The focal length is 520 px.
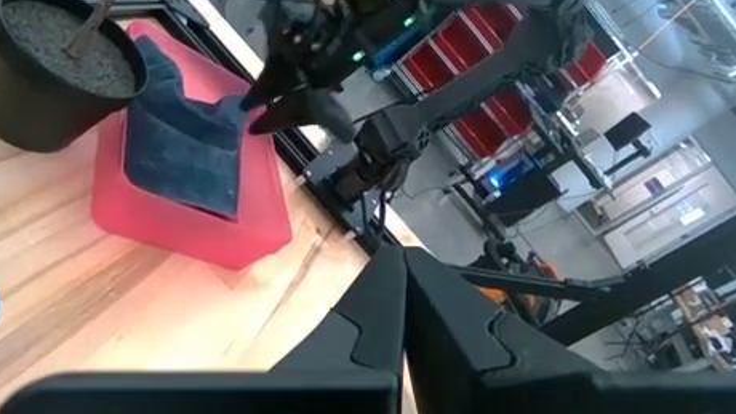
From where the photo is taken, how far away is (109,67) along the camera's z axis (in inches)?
17.41

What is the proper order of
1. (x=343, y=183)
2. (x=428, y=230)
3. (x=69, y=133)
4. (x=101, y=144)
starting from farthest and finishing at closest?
1. (x=428, y=230)
2. (x=343, y=183)
3. (x=101, y=144)
4. (x=69, y=133)

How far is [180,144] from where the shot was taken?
48.3cm

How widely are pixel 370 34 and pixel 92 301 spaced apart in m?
0.33

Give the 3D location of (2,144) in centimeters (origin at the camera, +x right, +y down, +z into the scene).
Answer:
(-30.5, -5.2, 41.9)

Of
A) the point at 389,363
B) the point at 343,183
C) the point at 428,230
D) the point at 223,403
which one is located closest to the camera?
the point at 223,403

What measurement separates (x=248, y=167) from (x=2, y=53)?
0.941 ft

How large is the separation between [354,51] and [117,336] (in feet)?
1.04

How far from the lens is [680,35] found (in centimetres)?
413.7

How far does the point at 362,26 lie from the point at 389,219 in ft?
1.52

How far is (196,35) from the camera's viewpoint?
74.7cm

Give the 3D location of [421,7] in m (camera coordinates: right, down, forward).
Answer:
(0.049, -0.183, 0.467)

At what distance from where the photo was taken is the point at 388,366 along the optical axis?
0.06 metres

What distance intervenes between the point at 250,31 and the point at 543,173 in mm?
2278

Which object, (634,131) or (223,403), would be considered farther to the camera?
(634,131)

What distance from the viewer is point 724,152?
4211 millimetres

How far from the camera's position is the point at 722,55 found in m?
4.09

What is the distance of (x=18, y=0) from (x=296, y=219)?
389mm

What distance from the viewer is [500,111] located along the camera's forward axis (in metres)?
4.19

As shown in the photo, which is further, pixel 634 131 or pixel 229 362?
pixel 634 131

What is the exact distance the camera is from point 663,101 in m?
4.24

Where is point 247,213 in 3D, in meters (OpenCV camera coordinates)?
(-0.137, 0.007, 0.585)

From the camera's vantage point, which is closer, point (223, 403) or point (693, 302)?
point (223, 403)
